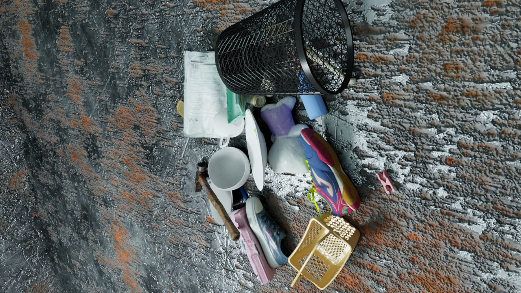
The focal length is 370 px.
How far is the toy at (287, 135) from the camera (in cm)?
100.0
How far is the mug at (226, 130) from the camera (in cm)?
110.3
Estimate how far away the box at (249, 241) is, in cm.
118.7
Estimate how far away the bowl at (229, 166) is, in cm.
115.9
